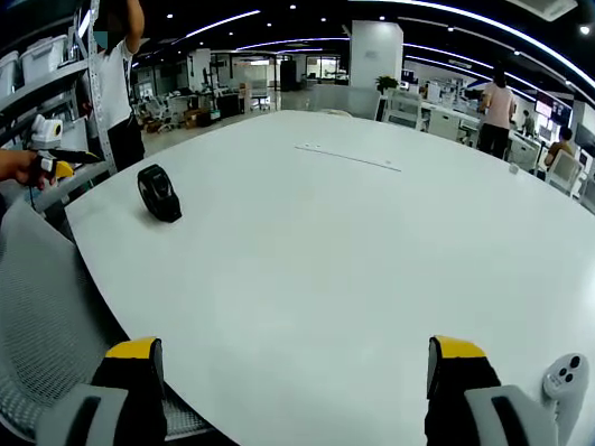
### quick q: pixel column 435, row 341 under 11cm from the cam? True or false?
True

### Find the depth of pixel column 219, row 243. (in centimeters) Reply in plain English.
From the viewpoint of this photo, pixel column 219, row 243 is 31.5cm away.

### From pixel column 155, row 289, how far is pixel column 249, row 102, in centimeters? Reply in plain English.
Straight-line distance, pixel column 155, row 289 to pixel column 249, row 102: 555.4cm.

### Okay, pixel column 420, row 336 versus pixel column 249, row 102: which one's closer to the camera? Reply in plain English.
Of pixel column 249, row 102 and pixel column 420, row 336, the one nearer the lens is pixel column 420, row 336.

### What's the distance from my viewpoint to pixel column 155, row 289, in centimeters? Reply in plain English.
Pixel column 155, row 289 lies at roughly 24.4cm from the camera.

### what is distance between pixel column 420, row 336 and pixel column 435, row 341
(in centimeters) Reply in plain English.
The real-world distance between pixel column 420, row 336 and pixel column 435, row 341 is approximately 16.0cm.

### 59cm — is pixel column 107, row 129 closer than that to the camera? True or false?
False

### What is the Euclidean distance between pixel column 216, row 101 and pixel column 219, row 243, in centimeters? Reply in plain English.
Going straight from pixel column 216, row 101 to pixel column 219, row 243 covers 516.3cm.

